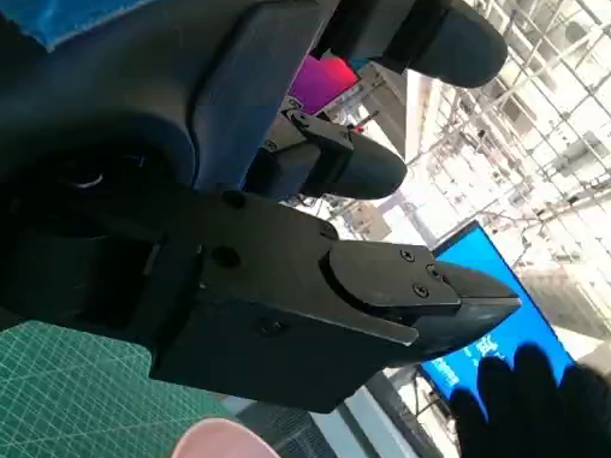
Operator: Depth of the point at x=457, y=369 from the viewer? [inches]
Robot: 45.4 inches
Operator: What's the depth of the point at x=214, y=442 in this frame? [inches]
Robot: 12.6 inches
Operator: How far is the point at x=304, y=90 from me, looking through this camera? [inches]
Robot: 53.7 inches
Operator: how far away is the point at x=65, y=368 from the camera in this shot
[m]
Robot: 0.377 meters
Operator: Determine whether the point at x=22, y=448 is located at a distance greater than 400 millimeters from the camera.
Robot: no
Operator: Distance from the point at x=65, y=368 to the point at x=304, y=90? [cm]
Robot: 112.8 centimeters
